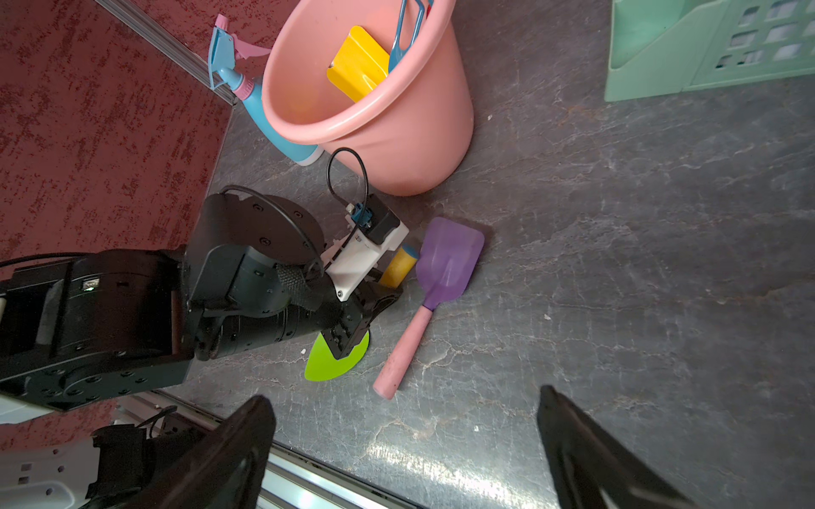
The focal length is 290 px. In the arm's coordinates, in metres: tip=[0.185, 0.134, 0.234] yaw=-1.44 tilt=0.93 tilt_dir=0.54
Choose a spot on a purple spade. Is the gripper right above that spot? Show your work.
Purple spade: at (454, 242)
Spot straight below the gripper: (511, 381)
Error right in the picture ≈ -0.043 m
Error up in the picture ≈ 0.139 m
Picture right, in the arm's axes = (cos(yaw), sin(yaw)) = (cos(-1.44), sin(-1.44)) = (0.130, -0.991)
Picture up, in the arm's axes = (-sin(yaw), cos(yaw)) = (0.991, 0.130)
Move = error right × picture right + error up × picture up = -0.043 × (0.130, -0.991) + 0.139 × (0.991, 0.130) = (0.132, 0.061) m
Goal = tip + move = (0.185, 0.134) + (0.132, 0.061) = (0.317, 0.195) m
Distance to move = √(0.132² + 0.061²) = 0.145 m
Lined up (within 0.02 m)? 0.145 ≥ 0.02, so no
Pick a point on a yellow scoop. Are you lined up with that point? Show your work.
Yellow scoop: at (358, 69)
Spot straight below the gripper: (511, 381)
Error right in the picture ≈ -0.129 m
Error up in the picture ≈ 0.346 m
Picture right, in the arm's axes = (cos(yaw), sin(yaw)) = (cos(-1.44), sin(-1.44)) = (0.130, -0.991)
Picture up, in the arm's axes = (-sin(yaw), cos(yaw)) = (0.991, 0.130)
Move = error right × picture right + error up × picture up = -0.129 × (0.130, -0.991) + 0.346 × (0.991, 0.130) = (0.326, 0.173) m
Goal = tip + move = (0.185, 0.134) + (0.326, 0.173) = (0.511, 0.307) m
Distance to move = √(0.326² + 0.173²) = 0.369 m
Lined up (within 0.02 m)? 0.369 ≥ 0.02, so no
